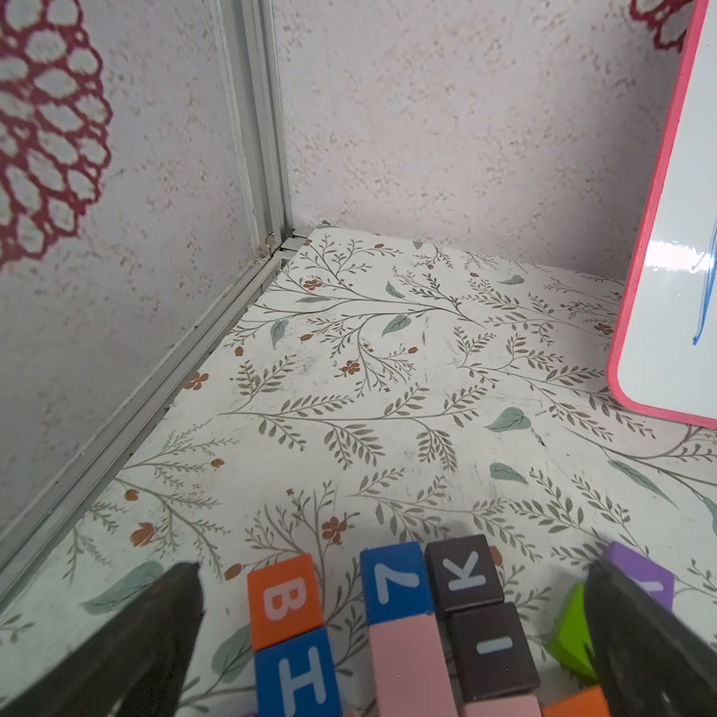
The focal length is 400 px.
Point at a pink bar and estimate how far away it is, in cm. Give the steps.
Location: (409, 665)
Endpoints: (374, 676), (446, 664)
Apparent size = √((446 − 374)² + (676 − 664)²) = 73 px
Real size ≈ 2.9 cm
Depth = focal length × real size ÷ apparent size = 400 × 2.9 ÷ 73 = 15.9 cm
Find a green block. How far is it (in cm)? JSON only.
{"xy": [569, 646], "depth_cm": 17.0}
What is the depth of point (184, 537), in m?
0.207
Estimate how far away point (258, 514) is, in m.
0.218
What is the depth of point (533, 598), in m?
0.197
